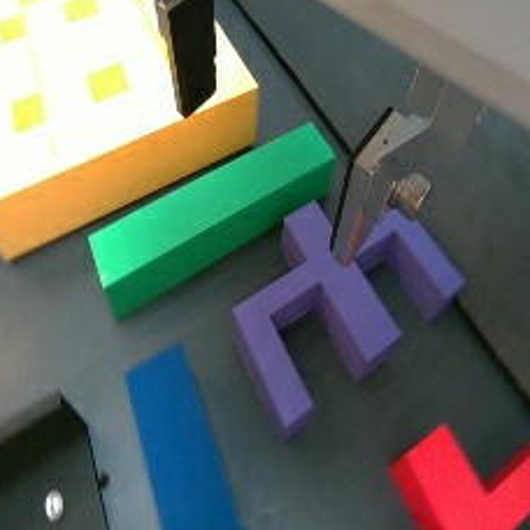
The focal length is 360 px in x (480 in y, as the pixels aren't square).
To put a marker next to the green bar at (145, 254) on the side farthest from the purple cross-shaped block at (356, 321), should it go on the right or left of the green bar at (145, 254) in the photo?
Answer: Left
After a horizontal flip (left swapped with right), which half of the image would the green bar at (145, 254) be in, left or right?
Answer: Right
